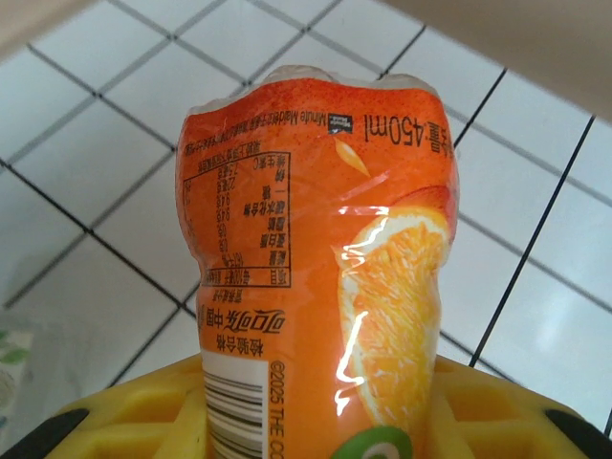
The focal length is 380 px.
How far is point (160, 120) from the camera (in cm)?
34.8
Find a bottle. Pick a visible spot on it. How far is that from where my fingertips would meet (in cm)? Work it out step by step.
Where the fingertips would meet: pixel (309, 369), depth: about 9.4 cm
Bottle: pixel (316, 239), depth: about 5.7 cm
Forward = object depth - fingertip depth = 5.7 - 9.4 = -3.7 cm
Right of the fingertips: about 0.1 cm
Down from the fingertips: about -3.3 cm
Distance = sqrt(forward^2 + right^2 + down^2) = sqrt((-3.7)^2 + 0.1^2 + (-3.3)^2) = 5.0 cm
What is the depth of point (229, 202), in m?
0.06
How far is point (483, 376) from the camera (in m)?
0.07
